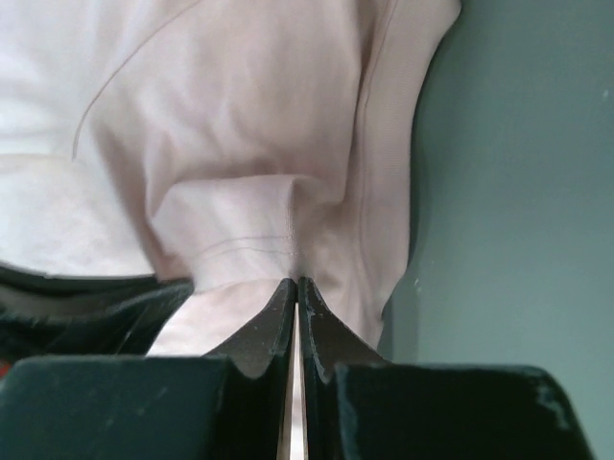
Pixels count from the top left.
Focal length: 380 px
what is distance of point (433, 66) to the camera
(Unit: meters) ~0.152 meters
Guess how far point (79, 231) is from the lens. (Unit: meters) ~0.315 meters
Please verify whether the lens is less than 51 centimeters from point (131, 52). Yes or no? yes
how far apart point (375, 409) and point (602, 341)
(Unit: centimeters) ~19.4 centimeters
